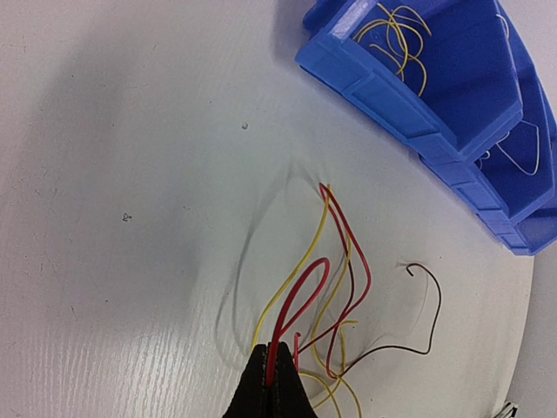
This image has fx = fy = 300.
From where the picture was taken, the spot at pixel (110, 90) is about 140 mm away.
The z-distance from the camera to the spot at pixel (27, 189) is 116 mm.
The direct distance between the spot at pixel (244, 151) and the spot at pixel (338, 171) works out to 74 mm.
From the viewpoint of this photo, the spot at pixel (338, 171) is 211 mm away.
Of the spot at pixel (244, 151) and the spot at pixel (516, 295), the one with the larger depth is the spot at pixel (516, 295).
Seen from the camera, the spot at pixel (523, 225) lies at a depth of 351 mm.
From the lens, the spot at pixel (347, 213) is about 212 mm away.
